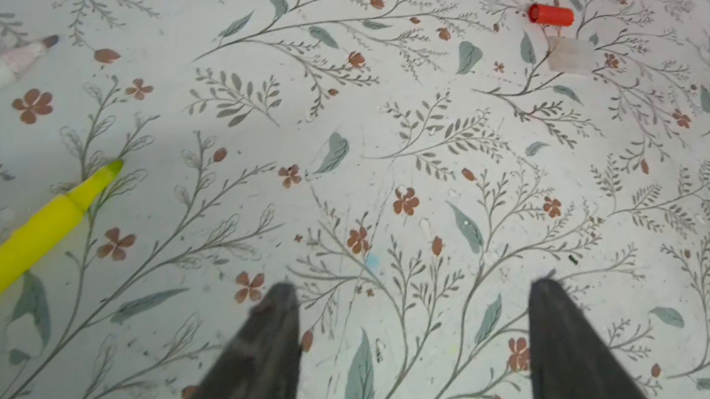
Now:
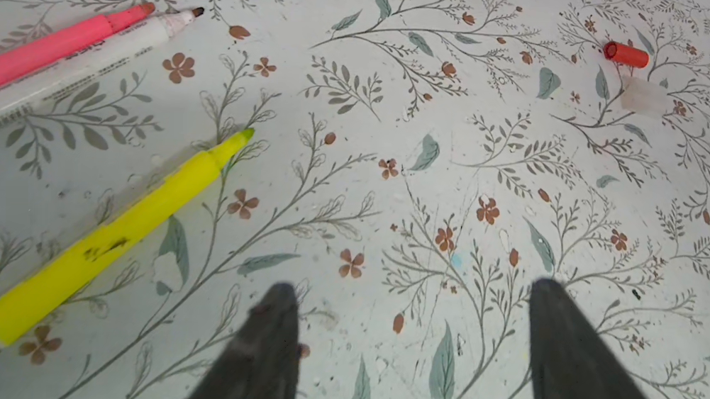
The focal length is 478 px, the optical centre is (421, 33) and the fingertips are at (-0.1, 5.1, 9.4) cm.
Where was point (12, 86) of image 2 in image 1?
out of view
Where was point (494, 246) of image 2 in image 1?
[414, 238]
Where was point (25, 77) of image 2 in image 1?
out of view
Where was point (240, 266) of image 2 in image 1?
[114, 313]
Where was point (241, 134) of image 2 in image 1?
[107, 167]
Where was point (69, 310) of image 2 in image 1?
out of view
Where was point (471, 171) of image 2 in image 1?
[385, 163]
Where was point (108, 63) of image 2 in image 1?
out of view
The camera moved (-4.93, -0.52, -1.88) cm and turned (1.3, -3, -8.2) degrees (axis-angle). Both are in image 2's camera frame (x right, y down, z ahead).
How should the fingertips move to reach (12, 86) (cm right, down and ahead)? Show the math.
Match in image 1: out of view, so can't triangulate
Estimated depth ≈ 21.2 cm
Right of the camera ≈ -18.1 cm
Down from the camera ≈ 2.2 cm
Offset = (right, down, depth) - fingertips = (-18.1, 2.2, 21.2) - (-0.1, 5.1, 9.4) = (-18.0, -2.9, 11.8) cm
If I closed now, would that point be between the fingertips? no
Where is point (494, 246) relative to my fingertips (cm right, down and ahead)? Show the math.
Match in image 1: (414, 238)
Lens distortion: small
With the camera's turn undone = (414, 238) rotated by (-1.3, 3, 8.2) degrees = (409, 249)
Shift in x = 409 - 494 = -85 px
Pixels from centre = 409 - 421 = -12 px
Depth = (focal length × move right - pixels from centre × move ahead) / shift = (478 × (-4.93) - (-12) × (-1.88)) / (-85) = (-2356.54 - 22.56) / (-85) = -2379.1 / (-85) = 28.0 cm
Right of the camera ≈ 4.3 cm
Down from the camera ≈ 11.7 cm
Offset = (right, down, depth) - fingertips = (4.3, 11.7, 28.0) - (-0.1, 5.1, 9.4) = (4.4, 6.6, 18.6) cm
If I closed now, would that point be between the fingertips? no
